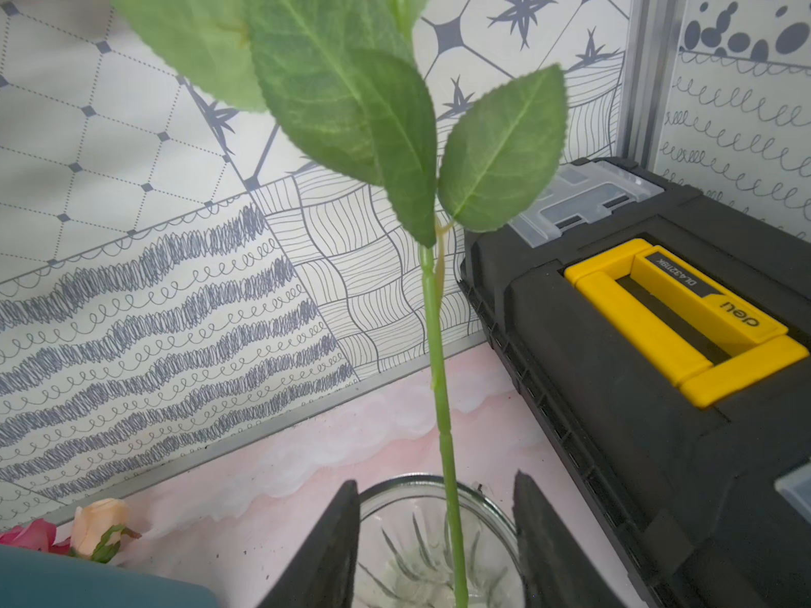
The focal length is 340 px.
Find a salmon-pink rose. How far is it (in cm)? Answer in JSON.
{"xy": [100, 517], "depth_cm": 36.0}
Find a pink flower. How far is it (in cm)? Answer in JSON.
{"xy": [35, 538], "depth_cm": 32.7}
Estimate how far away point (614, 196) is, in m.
0.313
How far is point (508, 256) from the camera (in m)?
0.296
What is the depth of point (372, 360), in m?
0.471
